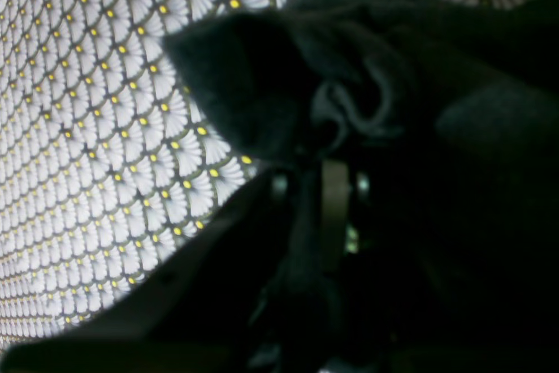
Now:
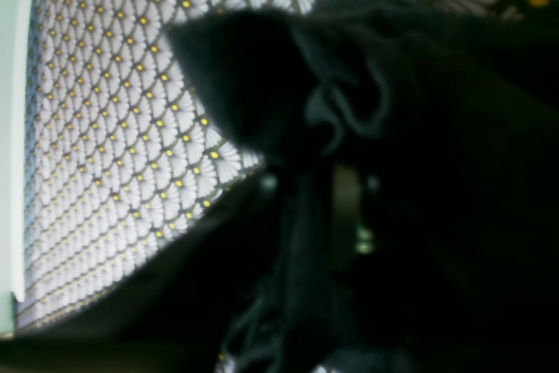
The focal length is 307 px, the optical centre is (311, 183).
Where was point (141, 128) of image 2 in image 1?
[100, 54]
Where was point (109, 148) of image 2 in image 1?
[62, 76]
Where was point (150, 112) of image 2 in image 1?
[110, 35]
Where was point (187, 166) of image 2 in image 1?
[152, 102]
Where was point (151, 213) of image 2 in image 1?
[109, 153]
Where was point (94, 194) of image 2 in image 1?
[44, 130]
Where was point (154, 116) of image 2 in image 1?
[115, 40]
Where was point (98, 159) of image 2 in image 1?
[48, 88]
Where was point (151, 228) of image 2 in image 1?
[108, 171]
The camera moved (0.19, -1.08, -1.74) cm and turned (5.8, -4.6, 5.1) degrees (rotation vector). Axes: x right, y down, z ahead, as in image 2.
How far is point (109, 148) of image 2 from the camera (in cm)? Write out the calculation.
Match in image 1: (62, 76)
Lens distortion: small
Corrected for the turn = (62, 76) rotated by (-5.8, 4.6, -5.1) degrees = (100, 134)
Parallax in y = 134 - 148 = -14 px
Pixels from centre = 134 - 183 = -49 px
Depth = (focal length * move down - pixels from centre * move ahead) / parallax = (307 * (-1.08) - (-49) * (-1.74)) / (-14) = (-331.56 - 85.26) / (-14) = -416.82 / (-14) = 29.8 cm
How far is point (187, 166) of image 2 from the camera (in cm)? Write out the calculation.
Match in image 1: (152, 102)
Lens distortion: small
Corrected for the turn = (152, 102) rotated by (-5.8, 4.6, -5.1) degrees = (180, 149)
Parallax in y = 149 - 166 = -17 px
Pixels from centre = 149 - 183 = -34 px
Depth = (focal length * move down - pixels from centre * move ahead) / parallax = (307 * (-1.08) - (-34) * (-1.74)) / (-17) = (-331.56 - 59.16) / (-17) = -390.72 / (-17) = 23.0 cm
